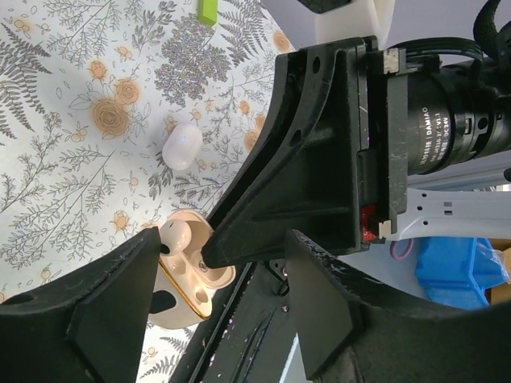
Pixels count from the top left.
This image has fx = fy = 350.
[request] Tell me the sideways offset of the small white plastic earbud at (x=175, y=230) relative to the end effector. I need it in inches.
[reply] It comes to 0.8 in to the left.
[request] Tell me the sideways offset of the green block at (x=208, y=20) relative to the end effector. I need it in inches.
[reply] It comes to 0.9 in to the left.
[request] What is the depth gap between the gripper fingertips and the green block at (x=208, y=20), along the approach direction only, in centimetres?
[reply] The green block at (x=208, y=20) is 43.2 cm ahead.
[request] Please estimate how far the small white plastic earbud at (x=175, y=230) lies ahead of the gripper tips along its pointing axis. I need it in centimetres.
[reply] I'd say 1.0 cm.
